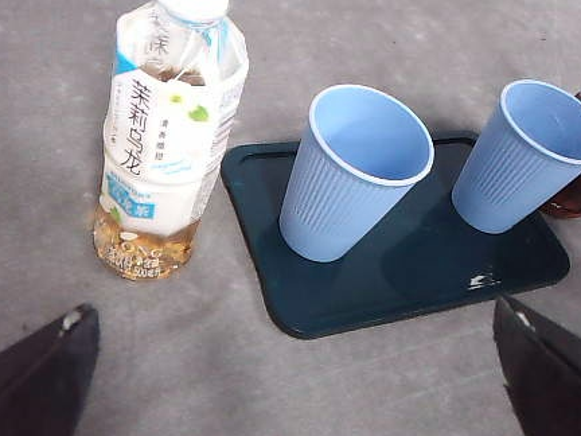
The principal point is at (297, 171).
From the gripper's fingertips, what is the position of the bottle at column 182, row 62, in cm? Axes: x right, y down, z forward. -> (-5.1, -7.7, 14.3)
